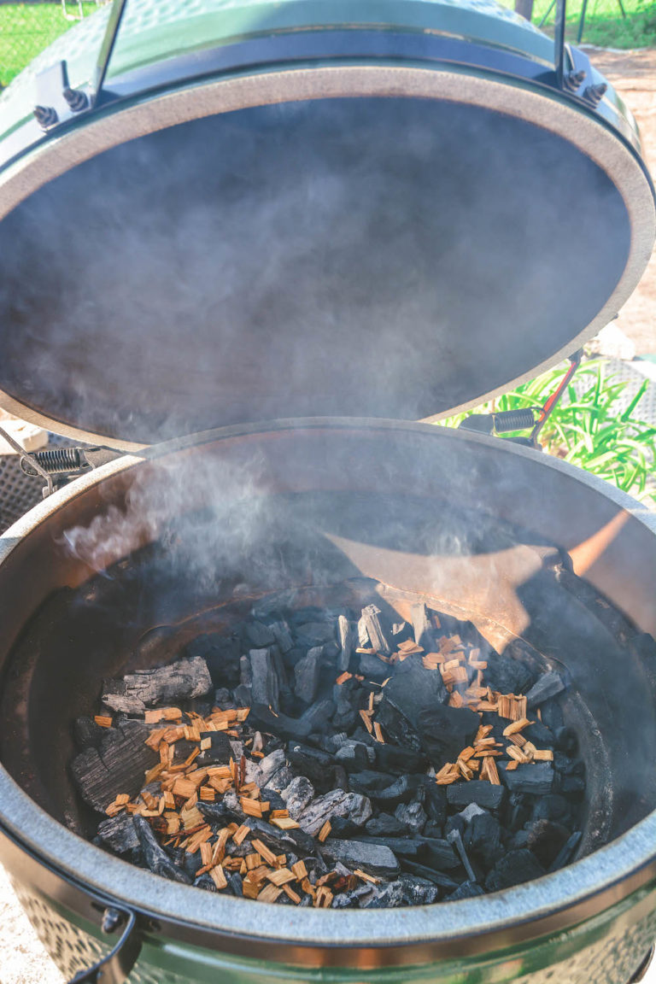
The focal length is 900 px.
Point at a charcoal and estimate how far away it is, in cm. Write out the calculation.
Location: (157, 686)
Edge pixels: (102, 699), (208, 673)
Apparent span = √((208 − 102)² + (699 − 673)²) = 109 px
Physical span ≈ 7.5 cm
Distance from the camera = focal length × physical span ÷ apparent span = 900 × 7.5 ÷ 109 = 61.9 cm
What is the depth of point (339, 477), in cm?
68.3
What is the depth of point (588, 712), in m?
0.571
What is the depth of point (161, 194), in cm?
52.2
